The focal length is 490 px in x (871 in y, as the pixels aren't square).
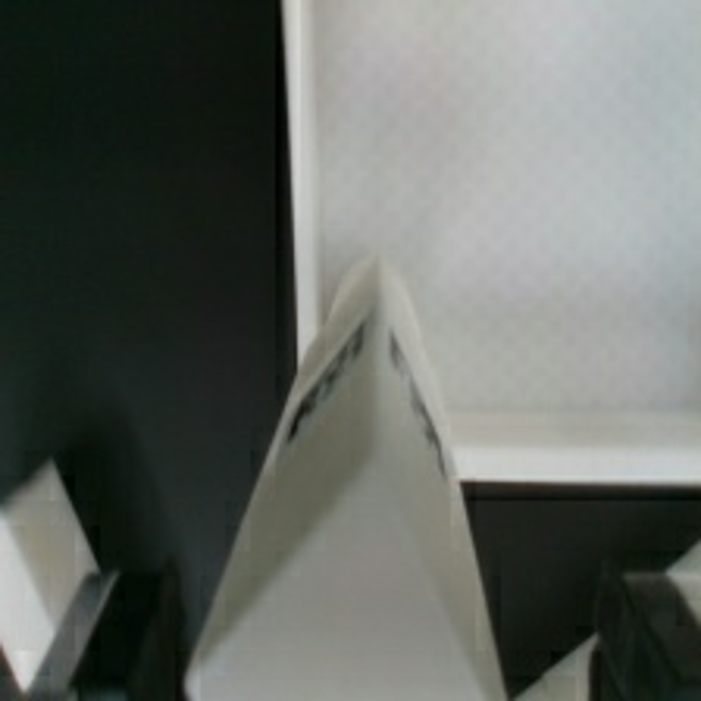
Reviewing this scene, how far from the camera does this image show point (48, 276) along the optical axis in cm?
19.9

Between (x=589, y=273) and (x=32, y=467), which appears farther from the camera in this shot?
(x=32, y=467)

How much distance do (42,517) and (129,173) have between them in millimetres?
87

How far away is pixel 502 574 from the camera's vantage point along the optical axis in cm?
20.5

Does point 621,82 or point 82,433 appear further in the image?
point 82,433

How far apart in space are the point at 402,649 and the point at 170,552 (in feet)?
0.578

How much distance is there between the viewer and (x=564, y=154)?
18.5 cm

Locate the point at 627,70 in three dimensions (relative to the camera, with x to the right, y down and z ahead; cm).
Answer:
(9.9, -5.6, 18.0)

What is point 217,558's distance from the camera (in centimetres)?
21.0

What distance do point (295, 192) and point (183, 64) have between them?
0.179 ft

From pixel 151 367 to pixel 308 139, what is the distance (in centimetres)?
8.3

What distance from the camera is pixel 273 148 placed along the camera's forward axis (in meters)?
0.189

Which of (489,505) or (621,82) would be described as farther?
(489,505)

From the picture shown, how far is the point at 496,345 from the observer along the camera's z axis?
194 millimetres

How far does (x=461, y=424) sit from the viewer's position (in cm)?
19.7

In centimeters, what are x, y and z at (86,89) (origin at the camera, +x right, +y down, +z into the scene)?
(-10.3, -5.5, 19.0)

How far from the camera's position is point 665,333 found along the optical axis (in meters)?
0.191

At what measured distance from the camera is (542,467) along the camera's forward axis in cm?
19.4

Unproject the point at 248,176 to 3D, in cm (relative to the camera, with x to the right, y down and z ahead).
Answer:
(-4.1, -3.7, 19.1)

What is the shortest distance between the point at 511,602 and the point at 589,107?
0.373 ft
